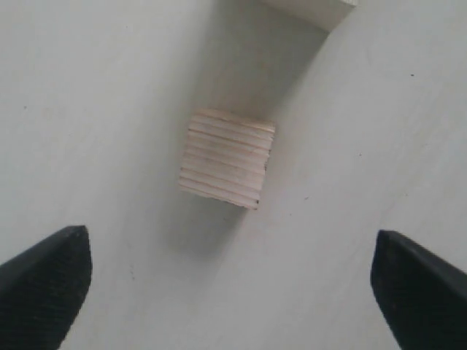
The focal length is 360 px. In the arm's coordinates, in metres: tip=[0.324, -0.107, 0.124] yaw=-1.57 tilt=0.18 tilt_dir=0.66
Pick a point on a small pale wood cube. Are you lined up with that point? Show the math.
Small pale wood cube: at (228, 149)
Spot straight below the gripper: (252, 180)
Error right in the picture ≈ -0.015 m
Error up in the picture ≈ 0.017 m
Picture right, in the arm's axes = (cos(yaw), sin(yaw)) = (cos(-1.57), sin(-1.57)) = (0.001, -1.000)
Picture up, in the arm's axes = (-sin(yaw), cos(yaw)) = (1.000, 0.001)
Move = error right × picture right + error up × picture up = -0.015 × (0.001, -1.000) + 0.017 × (1.000, 0.001) = (0.017, 0.015) m
Goal = tip + move = (0.324, -0.107) + (0.017, 0.015) = (0.341, -0.092) m
Distance to move = √(0.017² + 0.015²) = 0.023 m
Lined up (within 0.02 m)? 0.023 ≥ 0.02, so no
